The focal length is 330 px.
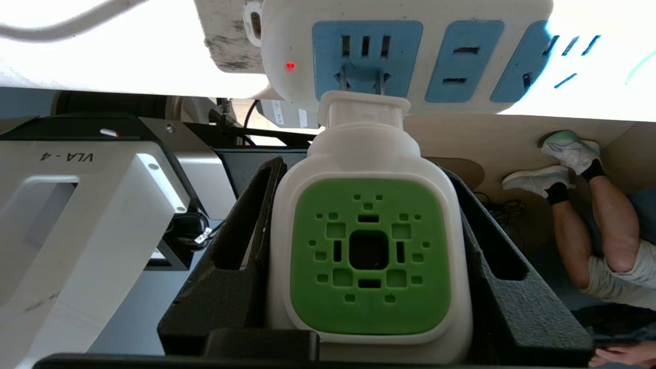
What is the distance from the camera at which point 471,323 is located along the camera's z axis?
3.26 inches

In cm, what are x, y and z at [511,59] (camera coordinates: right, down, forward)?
(7.0, -4.7, 12.5)

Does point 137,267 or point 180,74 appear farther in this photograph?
point 137,267

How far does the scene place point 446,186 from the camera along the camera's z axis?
93 millimetres

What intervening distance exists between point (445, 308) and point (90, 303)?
38.7 cm

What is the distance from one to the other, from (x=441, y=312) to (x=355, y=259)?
0.080 feet

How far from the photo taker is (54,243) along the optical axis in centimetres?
32.1

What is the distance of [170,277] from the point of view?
1.750ft

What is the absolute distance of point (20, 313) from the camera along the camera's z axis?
290mm

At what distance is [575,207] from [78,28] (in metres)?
1.76

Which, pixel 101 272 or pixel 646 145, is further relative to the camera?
pixel 646 145

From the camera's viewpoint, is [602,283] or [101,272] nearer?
[101,272]

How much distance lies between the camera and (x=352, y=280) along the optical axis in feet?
0.27

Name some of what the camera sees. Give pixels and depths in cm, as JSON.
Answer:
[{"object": "power strip", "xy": [409, 46], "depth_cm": 12.0}]

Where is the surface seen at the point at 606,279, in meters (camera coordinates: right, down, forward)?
(1.116, 0.389, 1.282)

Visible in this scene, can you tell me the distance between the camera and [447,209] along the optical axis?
89mm

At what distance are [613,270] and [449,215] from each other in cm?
162.1

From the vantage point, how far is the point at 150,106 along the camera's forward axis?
0.44 metres
